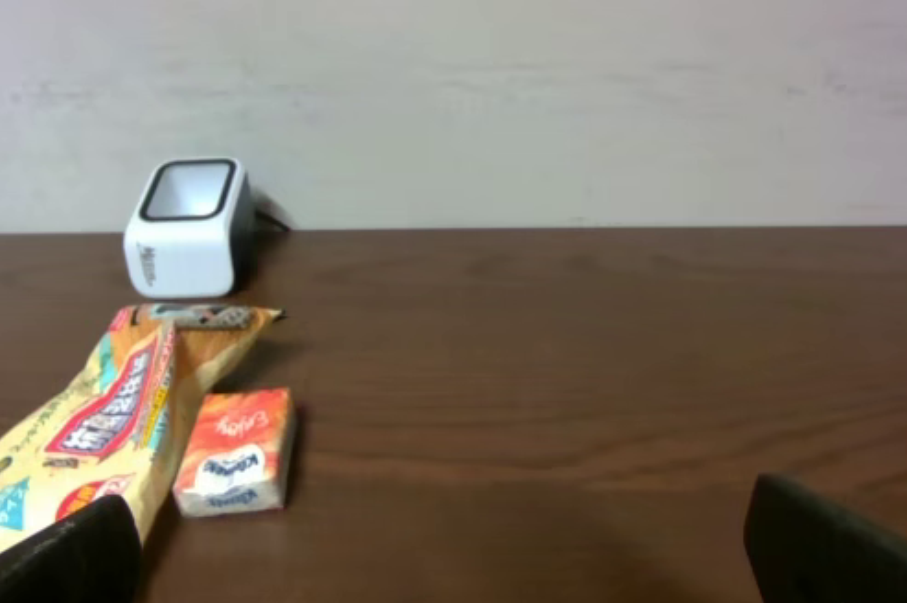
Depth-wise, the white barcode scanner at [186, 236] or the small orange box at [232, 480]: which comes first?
the small orange box
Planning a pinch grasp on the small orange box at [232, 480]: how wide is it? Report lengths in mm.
53 millimeters
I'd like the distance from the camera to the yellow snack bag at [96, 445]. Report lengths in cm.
30.1 centimeters
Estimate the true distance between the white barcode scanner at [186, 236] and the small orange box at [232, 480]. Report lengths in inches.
10.1 inches
